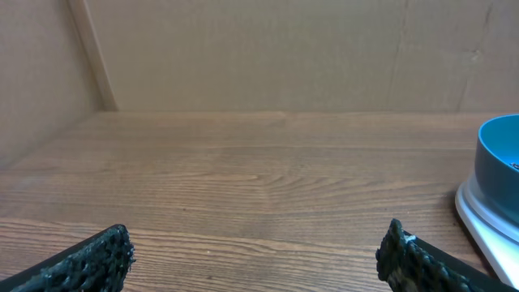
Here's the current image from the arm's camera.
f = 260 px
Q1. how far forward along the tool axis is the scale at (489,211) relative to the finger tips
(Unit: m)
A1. 0.14 metres

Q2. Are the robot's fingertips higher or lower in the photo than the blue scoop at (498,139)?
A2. lower

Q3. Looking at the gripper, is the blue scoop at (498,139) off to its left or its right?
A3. right

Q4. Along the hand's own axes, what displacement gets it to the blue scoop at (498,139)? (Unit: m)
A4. right: 0.28 metres, then down: 0.05 metres, then forward: 0.21 metres

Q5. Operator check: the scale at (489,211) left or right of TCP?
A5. right

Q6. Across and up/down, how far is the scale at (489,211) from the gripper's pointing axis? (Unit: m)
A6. right: 0.23 metres, then down: 0.10 metres

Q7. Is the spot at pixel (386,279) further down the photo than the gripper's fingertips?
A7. yes

